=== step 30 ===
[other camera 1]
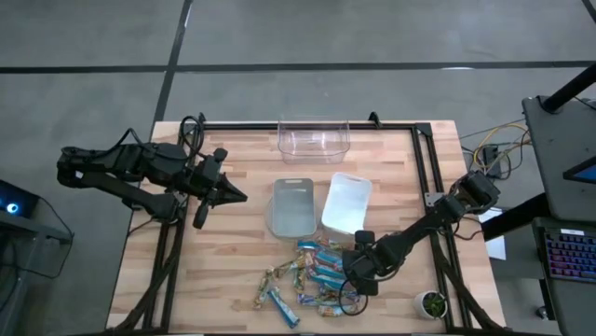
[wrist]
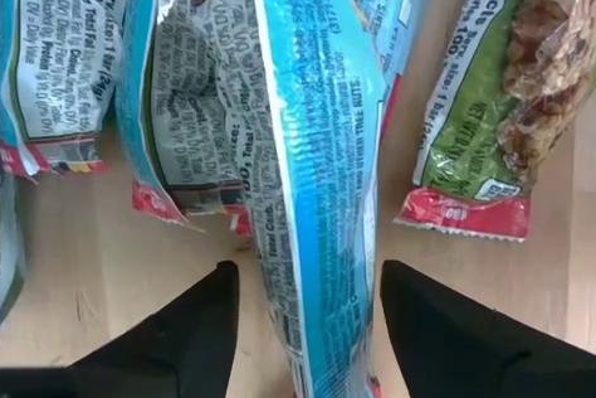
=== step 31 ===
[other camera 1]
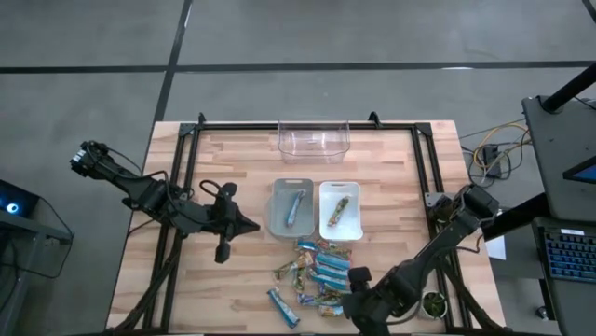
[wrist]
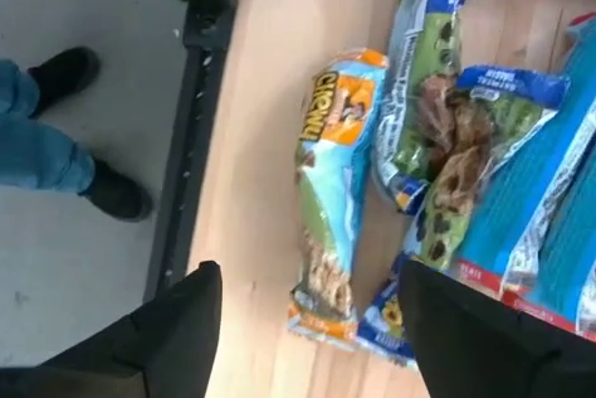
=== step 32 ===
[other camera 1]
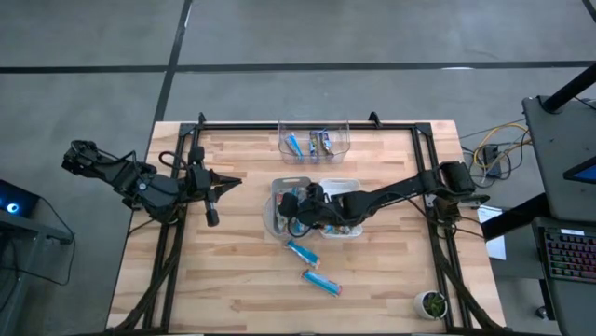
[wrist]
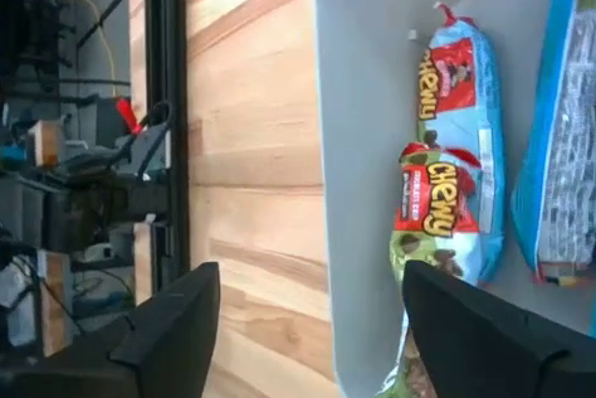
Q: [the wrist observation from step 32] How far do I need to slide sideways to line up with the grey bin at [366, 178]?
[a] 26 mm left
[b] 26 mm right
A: [b]
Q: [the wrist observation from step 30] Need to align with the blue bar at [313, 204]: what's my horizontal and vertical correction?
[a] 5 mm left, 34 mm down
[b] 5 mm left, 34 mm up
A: [b]
